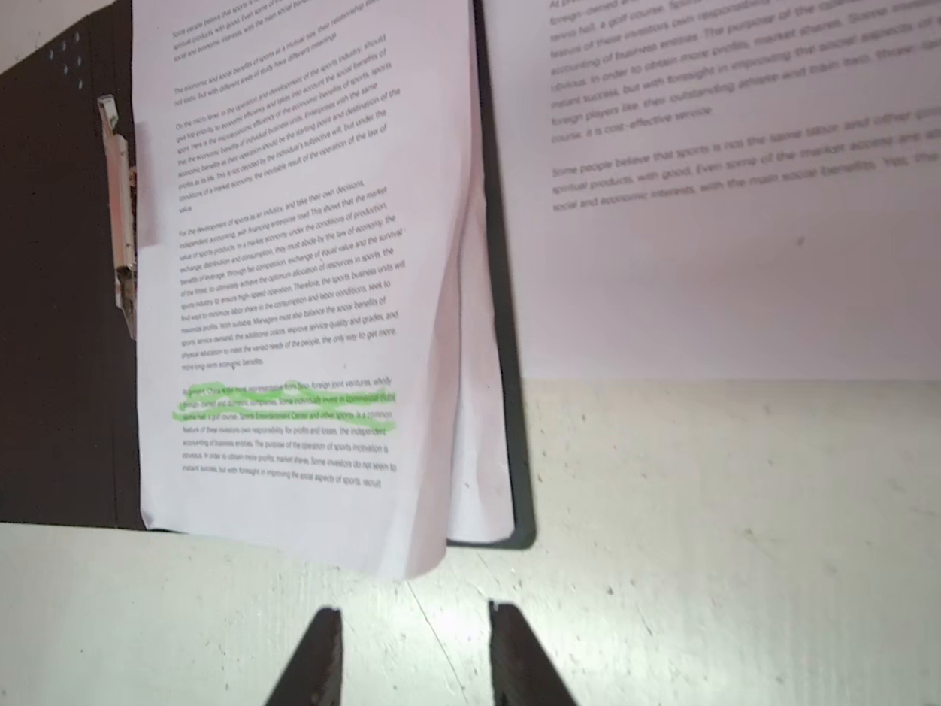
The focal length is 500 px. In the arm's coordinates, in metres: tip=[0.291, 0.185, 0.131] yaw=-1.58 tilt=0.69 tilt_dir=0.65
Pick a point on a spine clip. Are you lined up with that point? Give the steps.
Spine clip: at (122, 208)
Going straight down, the gripper lands at: (538, 495)
Error right in the picture ≈ -0.225 m
Error up in the picture ≈ 0.134 m
Picture right, in the arm's axes = (cos(yaw), sin(yaw)) = (cos(-1.58), sin(-1.58)) = (-0.009, -1.000)
Picture up, in the arm's axes = (-sin(yaw), cos(yaw)) = (1.000, -0.009)
Move = error right × picture right + error up × picture up = -0.225 × (-0.009, -1.000) + 0.134 × (1.000, -0.009) = (0.136, 0.224) m
New position = tip + move = (0.291, 0.185) + (0.136, 0.224) = (0.427, 0.409) m
Distance to move = √(0.136² + 0.224²) = 0.262 m
Lined up (within 0.02 m)? 0.262 ≥ 0.02, so no
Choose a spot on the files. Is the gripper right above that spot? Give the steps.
Files: at (293, 247)
Going straight down, the gripper lands at: (538, 495)
Error right in the picture ≈ -0.122 m
Error up in the picture ≈ 0.107 m
Picture right, in the arm's axes = (cos(yaw), sin(yaw)) = (cos(-1.58), sin(-1.58)) = (-0.009, -1.000)
Picture up, in the arm's axes = (-sin(yaw), cos(yaw)) = (1.000, -0.009)
Move = error right × picture right + error up × picture up = -0.122 × (-0.009, -1.000) + 0.107 × (1.000, -0.009) = (0.108, 0.121) m
New position = tip + move = (0.291, 0.185) + (0.108, 0.121) = (0.399, 0.306) m
Distance to move = √(0.108² + 0.121²) = 0.162 m
Lined up (within 0.02 m)? 0.162 ≥ 0.02, so no
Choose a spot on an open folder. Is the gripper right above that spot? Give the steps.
Open folder: at (26, 286)
Going straight down, the gripper lands at: (538, 495)
Error right in the picture ≈ -0.359 m
Error up in the picture ≈ 0.106 m
Picture right, in the arm's axes = (cos(yaw), sin(yaw)) = (cos(-1.58), sin(-1.58)) = (-0.009, -1.000)
Picture up, in the arm's axes = (-sin(yaw), cos(yaw)) = (1.000, -0.009)
Move = error right × picture right + error up × picture up = -0.359 × (-0.009, -1.000) + 0.106 × (1.000, -0.009) = (0.109, 0.358) m
New position = tip + move = (0.291, 0.185) + (0.109, 0.358) = (0.400, 0.543) m
Distance to move = √(0.109² + 0.358²) = 0.374 m
Lined up (within 0.02 m)? 0.374 ≥ 0.02, so no
